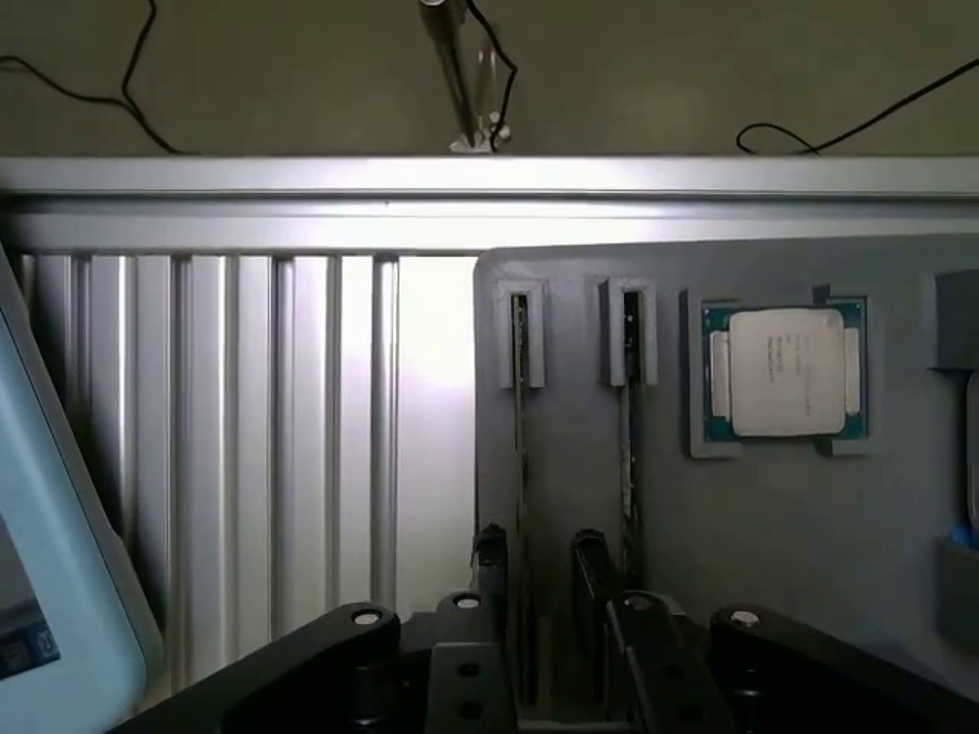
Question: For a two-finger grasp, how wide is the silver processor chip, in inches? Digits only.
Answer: 1.5

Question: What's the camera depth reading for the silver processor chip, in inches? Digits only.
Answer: 7.8

